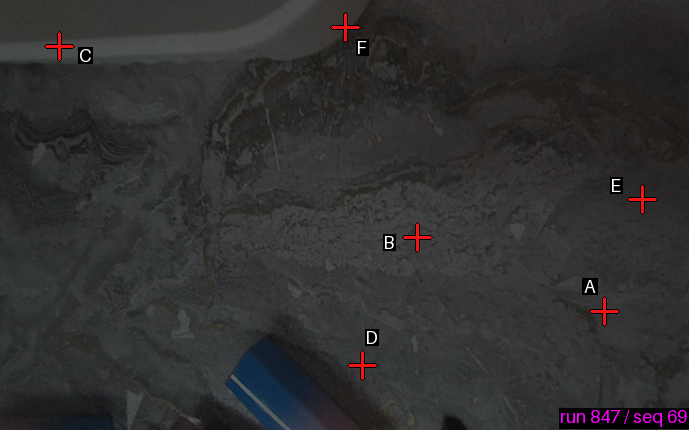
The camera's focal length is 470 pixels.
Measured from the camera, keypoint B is 19.6cm away.
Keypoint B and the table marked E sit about 8.2cm from each other.
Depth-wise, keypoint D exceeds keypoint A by 2.9cm.
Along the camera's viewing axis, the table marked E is 17.2cm out.
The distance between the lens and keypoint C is 15.7cm.
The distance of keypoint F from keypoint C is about 10.1cm.
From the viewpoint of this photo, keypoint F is 17.7cm away.
